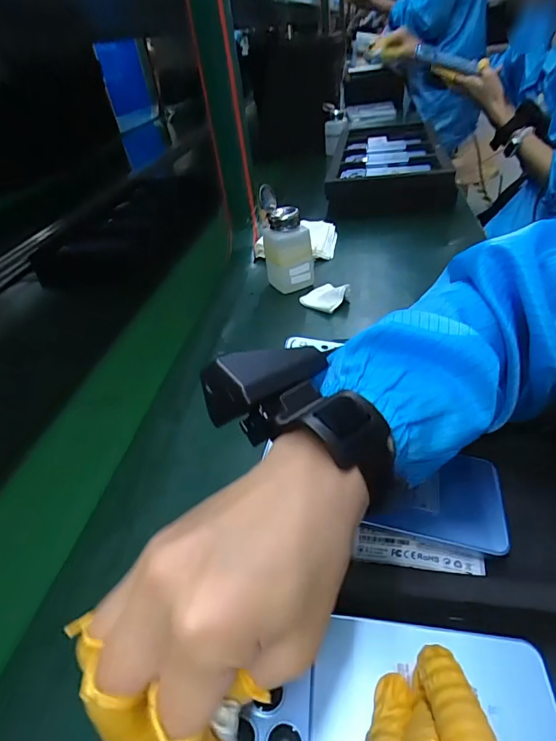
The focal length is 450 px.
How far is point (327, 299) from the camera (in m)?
0.556
